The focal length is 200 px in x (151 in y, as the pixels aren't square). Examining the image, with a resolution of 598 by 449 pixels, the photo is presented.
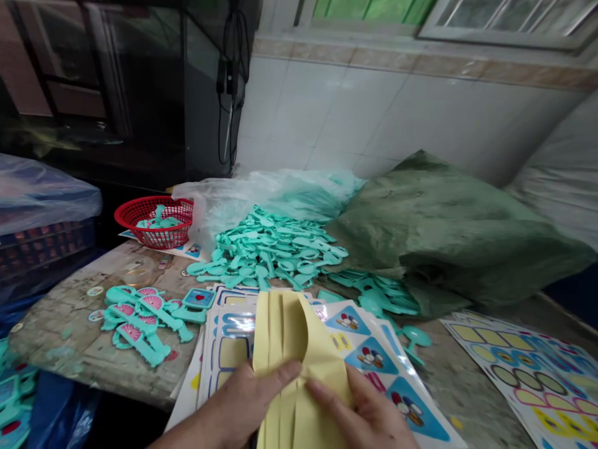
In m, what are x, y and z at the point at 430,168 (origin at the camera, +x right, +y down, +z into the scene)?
(0.524, -0.311, 1.005)

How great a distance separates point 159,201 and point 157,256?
200 mm

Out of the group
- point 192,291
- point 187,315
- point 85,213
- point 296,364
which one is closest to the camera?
point 296,364

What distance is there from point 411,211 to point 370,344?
1.474 feet

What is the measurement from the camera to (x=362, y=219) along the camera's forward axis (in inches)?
23.96

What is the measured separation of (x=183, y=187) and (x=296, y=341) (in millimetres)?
447

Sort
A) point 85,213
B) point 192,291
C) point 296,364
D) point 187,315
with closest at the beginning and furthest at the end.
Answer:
point 296,364, point 187,315, point 192,291, point 85,213

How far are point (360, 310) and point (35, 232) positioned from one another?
0.820 meters

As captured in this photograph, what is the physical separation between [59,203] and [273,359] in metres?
0.643

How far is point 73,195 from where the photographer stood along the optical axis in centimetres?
39.0

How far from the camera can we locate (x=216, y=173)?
0.960m

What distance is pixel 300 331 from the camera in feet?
0.765

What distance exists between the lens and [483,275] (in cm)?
56.1

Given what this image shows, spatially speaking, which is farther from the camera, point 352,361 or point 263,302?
point 352,361

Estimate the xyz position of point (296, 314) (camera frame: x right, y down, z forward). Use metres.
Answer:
(-0.004, 0.148, 0.246)

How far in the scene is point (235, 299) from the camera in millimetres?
352

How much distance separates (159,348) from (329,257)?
433mm

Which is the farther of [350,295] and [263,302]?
[350,295]

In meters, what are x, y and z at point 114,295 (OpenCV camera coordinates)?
(-0.325, 0.169, 0.272)

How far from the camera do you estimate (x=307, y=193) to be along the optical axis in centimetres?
66.4

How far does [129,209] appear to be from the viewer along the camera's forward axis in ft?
1.272

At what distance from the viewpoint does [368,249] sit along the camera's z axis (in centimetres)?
52.7
